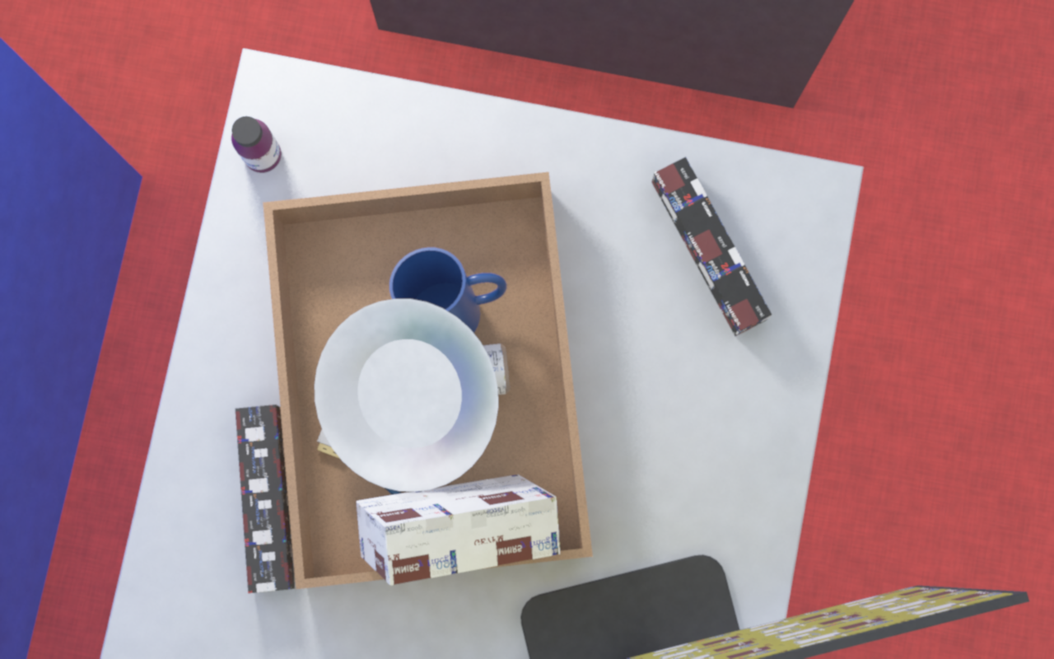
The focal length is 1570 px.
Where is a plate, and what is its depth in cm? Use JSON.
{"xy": [406, 394], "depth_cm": 160.1}
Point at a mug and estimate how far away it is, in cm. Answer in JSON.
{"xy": [443, 284], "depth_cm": 168.4}
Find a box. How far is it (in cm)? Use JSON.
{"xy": [457, 528], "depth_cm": 151.1}
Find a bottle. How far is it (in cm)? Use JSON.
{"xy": [255, 144], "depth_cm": 163.0}
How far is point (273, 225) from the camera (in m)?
1.628
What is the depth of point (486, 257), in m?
1.694
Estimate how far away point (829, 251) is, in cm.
169.6
